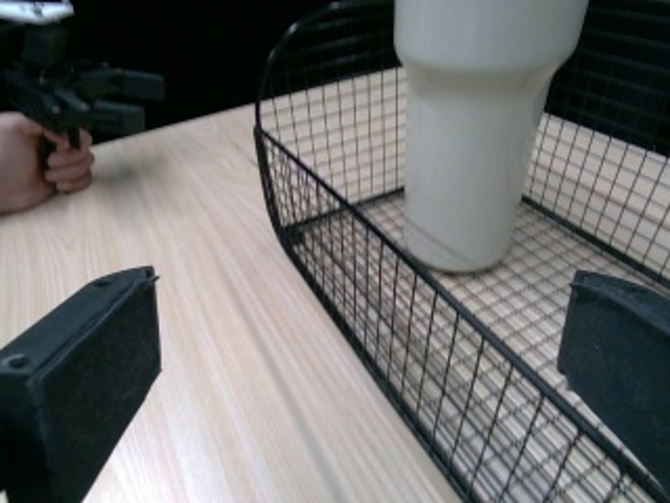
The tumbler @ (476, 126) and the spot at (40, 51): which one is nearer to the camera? The tumbler @ (476, 126)
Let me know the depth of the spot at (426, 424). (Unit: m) Roughly 0.242m
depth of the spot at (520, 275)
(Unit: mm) Roughly 327mm
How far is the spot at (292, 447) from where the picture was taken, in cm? Roughly 23.6cm
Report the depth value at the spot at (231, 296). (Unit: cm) Roughly 32.8cm
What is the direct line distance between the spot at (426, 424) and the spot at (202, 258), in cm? Roughly 21.6cm
